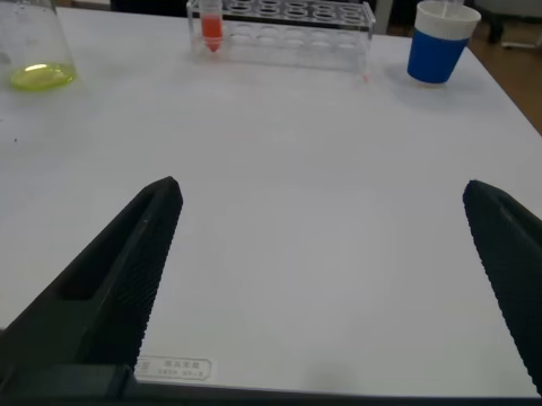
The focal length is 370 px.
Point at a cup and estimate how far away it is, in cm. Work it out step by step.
Location: (447, 20)
Opposite edges: (414, 38), (464, 46)
Span in pixels = √((464 - 414)² + (46 - 38)²) = 51 px
Actual span ≈ 6.2 cm
Depth = focal length · actual span / span in pixels = 370 · 6.2 / 51 = 45.0 cm
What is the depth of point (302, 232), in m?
0.29
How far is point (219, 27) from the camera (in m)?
0.48
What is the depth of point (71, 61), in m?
0.43
